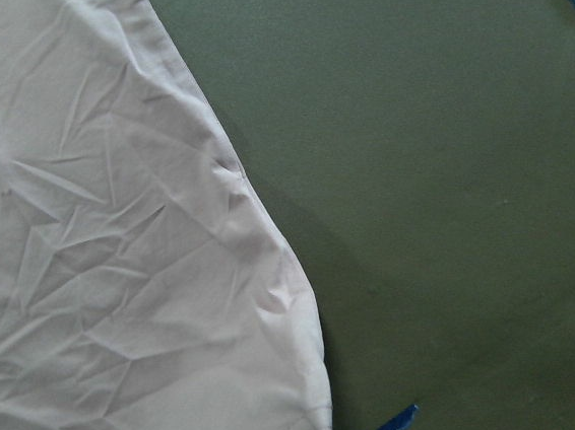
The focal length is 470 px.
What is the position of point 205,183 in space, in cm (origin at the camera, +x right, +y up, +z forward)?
(-4.1, 1.6, 23.4)

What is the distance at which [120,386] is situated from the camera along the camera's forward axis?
0.230 metres

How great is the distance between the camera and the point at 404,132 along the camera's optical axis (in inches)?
9.11

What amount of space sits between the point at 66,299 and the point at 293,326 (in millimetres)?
115

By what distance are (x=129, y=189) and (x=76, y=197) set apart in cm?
2.8

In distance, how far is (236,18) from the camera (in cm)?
24.2

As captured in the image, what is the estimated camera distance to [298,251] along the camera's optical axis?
230 millimetres

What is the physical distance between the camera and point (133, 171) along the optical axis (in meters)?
0.238

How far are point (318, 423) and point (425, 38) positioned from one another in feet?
0.619

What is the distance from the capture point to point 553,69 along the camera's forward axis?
9.01 inches

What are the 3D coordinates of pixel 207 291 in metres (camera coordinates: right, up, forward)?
(-0.039, -0.038, 0.230)

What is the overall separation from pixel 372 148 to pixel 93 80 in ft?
0.483

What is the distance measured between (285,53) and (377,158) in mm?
71

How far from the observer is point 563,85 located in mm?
228

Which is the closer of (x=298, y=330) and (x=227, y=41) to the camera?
(x=298, y=330)

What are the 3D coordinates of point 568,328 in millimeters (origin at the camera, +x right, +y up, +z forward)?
(131, -53, 219)

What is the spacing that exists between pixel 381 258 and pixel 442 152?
0.060 metres

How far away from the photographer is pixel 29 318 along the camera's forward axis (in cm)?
23.5

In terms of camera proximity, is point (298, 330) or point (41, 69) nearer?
point (298, 330)

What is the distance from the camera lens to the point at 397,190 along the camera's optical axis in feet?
0.753
